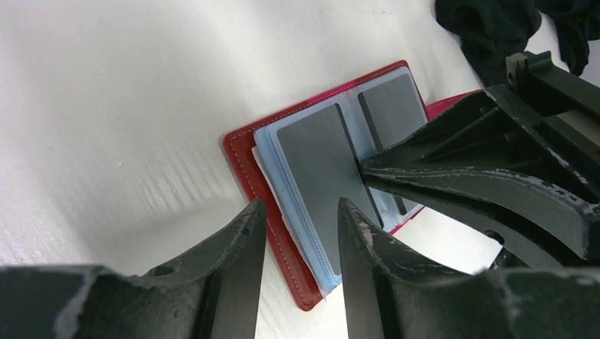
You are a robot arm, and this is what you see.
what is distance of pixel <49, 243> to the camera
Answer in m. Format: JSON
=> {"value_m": 0.123}
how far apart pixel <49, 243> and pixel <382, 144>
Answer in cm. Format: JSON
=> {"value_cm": 17.6}
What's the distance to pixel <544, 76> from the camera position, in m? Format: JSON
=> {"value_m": 0.145}
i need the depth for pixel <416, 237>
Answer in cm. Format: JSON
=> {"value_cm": 23.9}
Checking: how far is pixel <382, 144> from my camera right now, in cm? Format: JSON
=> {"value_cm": 21.2}
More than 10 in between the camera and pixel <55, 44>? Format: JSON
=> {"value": false}
